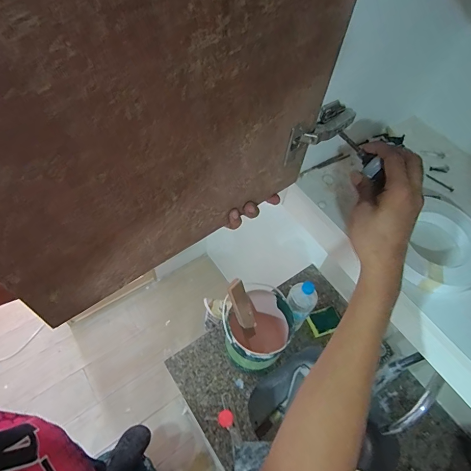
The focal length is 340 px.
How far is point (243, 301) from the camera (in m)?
0.87
